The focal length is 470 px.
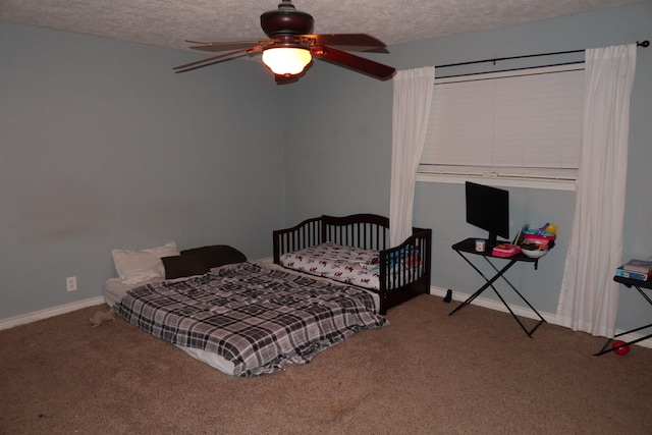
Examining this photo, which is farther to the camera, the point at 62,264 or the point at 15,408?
the point at 62,264

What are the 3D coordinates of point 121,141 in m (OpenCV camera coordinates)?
(-1.89, -0.71, 4.30)

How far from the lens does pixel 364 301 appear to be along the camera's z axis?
12.3 feet

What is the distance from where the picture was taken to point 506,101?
3.91 metres

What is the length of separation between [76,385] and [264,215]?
3.04 metres

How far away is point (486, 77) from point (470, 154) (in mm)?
660

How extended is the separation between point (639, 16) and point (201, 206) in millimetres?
4110

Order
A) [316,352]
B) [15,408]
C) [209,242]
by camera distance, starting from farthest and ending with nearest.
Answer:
[209,242], [316,352], [15,408]

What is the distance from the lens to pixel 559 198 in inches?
145

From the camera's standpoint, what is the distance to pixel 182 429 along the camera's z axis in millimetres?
2443

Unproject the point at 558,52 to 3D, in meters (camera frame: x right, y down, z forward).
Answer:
(1.78, -1.26, 3.56)

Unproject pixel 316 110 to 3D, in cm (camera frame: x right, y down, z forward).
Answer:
(-11, -121, 529)

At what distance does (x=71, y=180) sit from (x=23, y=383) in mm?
1783

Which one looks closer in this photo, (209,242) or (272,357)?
(272,357)

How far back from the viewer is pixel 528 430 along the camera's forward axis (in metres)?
2.43

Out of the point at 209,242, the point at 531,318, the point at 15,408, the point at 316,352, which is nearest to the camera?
the point at 15,408

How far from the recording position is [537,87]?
3.74 metres

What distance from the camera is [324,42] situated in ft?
7.73

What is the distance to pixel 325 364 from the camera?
311 cm

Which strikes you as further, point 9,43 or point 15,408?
point 9,43

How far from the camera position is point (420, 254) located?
4.43 meters

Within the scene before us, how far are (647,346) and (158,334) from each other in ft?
11.7

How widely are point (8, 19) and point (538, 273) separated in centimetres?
462
